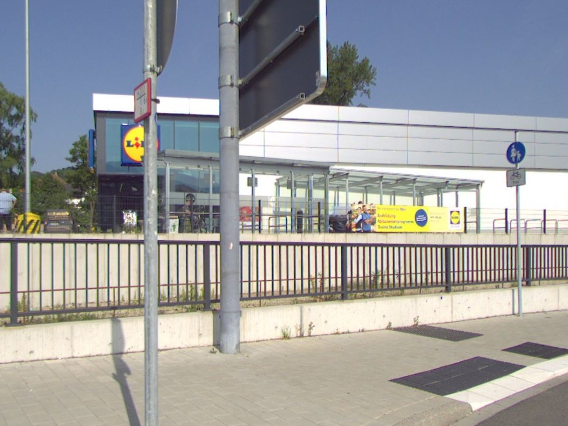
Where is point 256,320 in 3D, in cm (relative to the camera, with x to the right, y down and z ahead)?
(-38, 142, 737)

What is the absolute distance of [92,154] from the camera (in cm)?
2725

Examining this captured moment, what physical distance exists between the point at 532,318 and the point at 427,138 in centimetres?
2307

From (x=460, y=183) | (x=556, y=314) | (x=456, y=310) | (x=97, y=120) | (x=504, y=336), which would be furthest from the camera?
(x=460, y=183)

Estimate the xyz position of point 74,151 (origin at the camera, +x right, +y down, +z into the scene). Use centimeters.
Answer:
(-2975, -841, 7431)

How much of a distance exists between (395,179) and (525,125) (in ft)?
36.8

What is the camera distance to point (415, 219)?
2228 cm

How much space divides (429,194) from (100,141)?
60.2ft

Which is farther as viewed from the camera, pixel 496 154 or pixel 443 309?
pixel 496 154

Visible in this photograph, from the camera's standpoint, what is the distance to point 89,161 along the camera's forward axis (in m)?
27.2

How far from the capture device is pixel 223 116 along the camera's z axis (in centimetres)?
664

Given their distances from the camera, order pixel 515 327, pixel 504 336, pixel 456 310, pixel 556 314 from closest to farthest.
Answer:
pixel 504 336 → pixel 515 327 → pixel 456 310 → pixel 556 314

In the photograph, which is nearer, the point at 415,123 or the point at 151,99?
the point at 151,99

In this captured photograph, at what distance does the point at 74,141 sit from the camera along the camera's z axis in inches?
2934

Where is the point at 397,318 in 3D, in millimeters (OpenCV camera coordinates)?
(1797, 1637, 8936)

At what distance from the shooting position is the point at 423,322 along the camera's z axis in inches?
367

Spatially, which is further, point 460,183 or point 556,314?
point 460,183

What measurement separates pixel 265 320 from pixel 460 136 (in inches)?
1090

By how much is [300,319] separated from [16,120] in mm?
75977

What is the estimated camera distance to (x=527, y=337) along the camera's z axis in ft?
27.5

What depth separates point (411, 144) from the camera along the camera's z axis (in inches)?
1241

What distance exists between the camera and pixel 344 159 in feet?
99.1

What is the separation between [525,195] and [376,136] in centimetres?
1006
